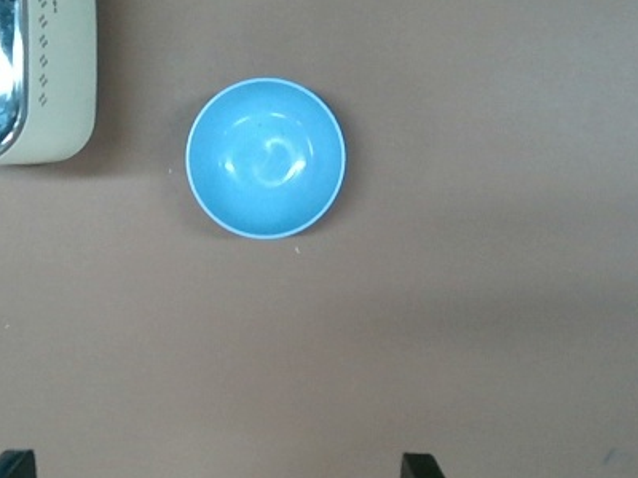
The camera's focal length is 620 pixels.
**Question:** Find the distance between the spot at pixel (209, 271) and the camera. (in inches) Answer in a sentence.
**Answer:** The z-distance from the camera to the spot at pixel (209, 271) is 23.0 inches.

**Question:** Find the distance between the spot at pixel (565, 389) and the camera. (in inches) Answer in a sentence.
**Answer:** The z-distance from the camera to the spot at pixel (565, 389) is 24.4 inches.

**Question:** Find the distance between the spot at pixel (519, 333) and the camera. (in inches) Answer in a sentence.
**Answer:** The z-distance from the camera to the spot at pixel (519, 333) is 24.0 inches.

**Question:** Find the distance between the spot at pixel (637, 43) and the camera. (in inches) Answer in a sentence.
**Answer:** The z-distance from the camera to the spot at pixel (637, 43) is 22.8 inches.

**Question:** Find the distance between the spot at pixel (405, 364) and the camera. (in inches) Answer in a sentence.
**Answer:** The z-distance from the camera to the spot at pixel (405, 364) is 23.9 inches.

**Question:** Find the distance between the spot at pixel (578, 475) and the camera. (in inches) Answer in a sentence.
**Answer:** The z-distance from the camera to the spot at pixel (578, 475) is 24.9 inches.

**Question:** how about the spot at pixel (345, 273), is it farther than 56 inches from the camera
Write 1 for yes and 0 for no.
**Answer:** 0

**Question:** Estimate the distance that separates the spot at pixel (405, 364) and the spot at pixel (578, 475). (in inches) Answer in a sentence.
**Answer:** Measured in 3D, the distance from the spot at pixel (405, 364) to the spot at pixel (578, 475) is 8.2 inches.

